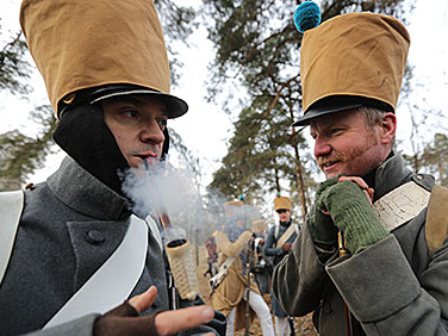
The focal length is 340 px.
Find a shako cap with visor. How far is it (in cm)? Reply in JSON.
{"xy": [353, 63], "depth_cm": 89.7}
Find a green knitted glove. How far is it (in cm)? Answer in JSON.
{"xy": [353, 216], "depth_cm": 71.1}
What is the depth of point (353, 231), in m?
0.700
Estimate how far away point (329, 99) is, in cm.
90.7
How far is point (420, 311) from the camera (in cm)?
61.5
